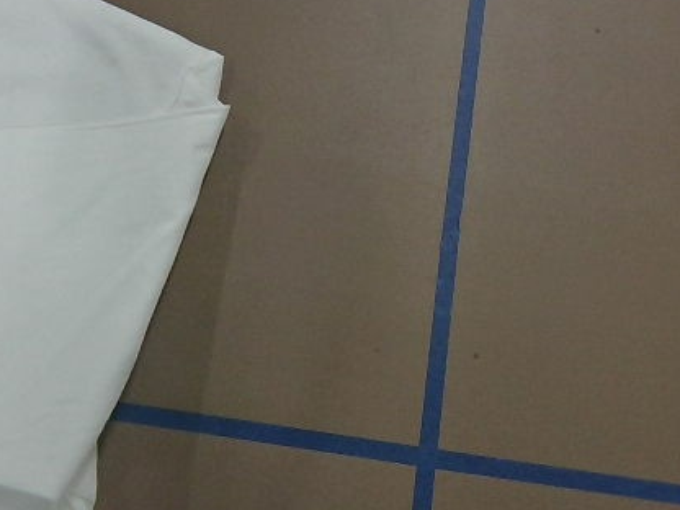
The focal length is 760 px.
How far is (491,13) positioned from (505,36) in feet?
0.057

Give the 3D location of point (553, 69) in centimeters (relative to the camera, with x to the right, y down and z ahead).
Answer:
(13.0, -11.3, 46.1)

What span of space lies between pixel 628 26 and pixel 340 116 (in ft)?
0.620

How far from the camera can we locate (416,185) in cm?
44.2

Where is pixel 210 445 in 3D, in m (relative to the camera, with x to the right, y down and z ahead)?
(-0.069, 0.101, 0.406)

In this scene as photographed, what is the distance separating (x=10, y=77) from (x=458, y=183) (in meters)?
0.274

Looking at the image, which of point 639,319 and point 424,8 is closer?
point 639,319

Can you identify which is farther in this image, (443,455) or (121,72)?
(121,72)

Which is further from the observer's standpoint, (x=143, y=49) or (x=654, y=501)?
(x=143, y=49)

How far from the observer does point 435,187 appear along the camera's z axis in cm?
44.2

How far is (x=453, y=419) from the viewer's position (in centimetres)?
41.7

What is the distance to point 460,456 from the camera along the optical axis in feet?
1.357

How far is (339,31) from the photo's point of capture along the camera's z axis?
458 millimetres

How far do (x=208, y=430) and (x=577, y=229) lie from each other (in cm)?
23.6

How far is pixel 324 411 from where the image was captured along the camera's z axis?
0.414 m

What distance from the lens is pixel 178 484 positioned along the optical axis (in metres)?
0.402

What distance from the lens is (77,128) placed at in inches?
17.11

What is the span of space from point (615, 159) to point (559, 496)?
0.193 m

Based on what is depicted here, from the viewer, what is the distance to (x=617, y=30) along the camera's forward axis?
46.8 cm

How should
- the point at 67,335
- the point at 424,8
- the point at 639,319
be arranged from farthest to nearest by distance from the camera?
the point at 424,8
the point at 639,319
the point at 67,335

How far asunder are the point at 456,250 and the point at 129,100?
21.1 centimetres

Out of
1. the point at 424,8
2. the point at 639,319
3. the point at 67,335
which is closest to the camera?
the point at 67,335

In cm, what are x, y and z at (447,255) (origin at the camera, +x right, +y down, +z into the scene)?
(6.1, 0.0, 43.4)
